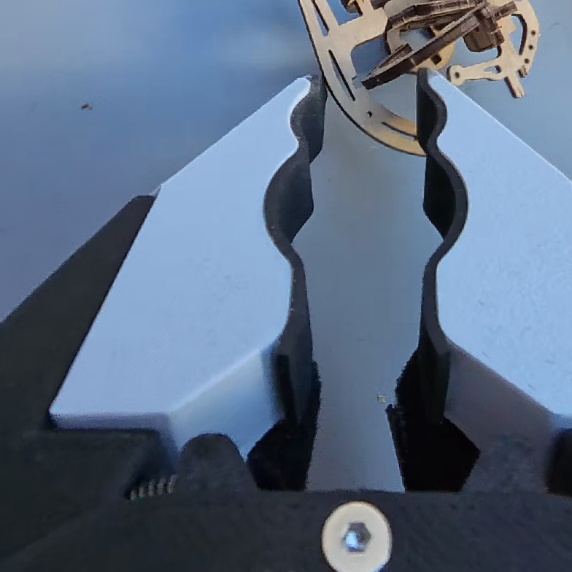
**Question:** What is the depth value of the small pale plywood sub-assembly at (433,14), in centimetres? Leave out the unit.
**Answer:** 12.8

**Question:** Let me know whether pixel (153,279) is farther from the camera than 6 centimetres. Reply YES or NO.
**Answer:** YES

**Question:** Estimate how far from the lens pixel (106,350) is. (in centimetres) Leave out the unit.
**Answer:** 7.9

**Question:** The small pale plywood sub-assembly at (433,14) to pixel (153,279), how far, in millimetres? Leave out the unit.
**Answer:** 92

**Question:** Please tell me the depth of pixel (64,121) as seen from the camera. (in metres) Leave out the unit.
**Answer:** 0.157

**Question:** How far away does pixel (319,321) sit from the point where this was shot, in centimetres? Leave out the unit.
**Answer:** 17.0

